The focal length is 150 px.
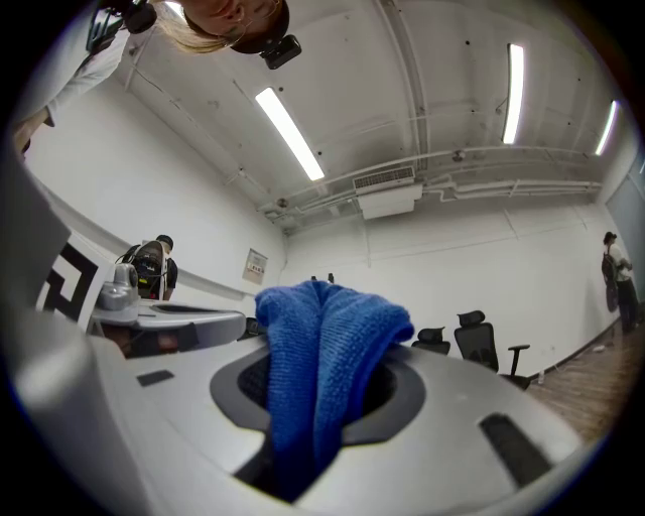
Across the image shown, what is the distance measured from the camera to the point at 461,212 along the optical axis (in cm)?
207.7

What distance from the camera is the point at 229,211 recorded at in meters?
2.262

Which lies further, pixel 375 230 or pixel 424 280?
pixel 375 230

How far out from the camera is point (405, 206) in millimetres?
2292

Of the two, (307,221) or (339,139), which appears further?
(307,221)

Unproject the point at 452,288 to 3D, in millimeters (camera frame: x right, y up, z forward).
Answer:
(1858, -511, 1745)

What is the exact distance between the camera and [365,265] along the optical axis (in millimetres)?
2528

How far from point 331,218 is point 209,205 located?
7.661 ft

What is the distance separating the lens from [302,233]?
11.506 ft

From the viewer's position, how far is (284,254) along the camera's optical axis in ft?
11.168

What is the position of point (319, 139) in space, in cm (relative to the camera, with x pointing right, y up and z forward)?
(-4.6, 177.8, 202.3)

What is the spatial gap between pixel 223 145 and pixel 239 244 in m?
1.670

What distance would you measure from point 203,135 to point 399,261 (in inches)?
146.22

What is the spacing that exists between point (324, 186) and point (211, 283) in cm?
241.0

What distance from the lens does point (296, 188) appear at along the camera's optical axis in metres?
2.727

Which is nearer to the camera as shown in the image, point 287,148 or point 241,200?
point 287,148

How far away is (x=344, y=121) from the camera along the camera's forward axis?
5.732ft
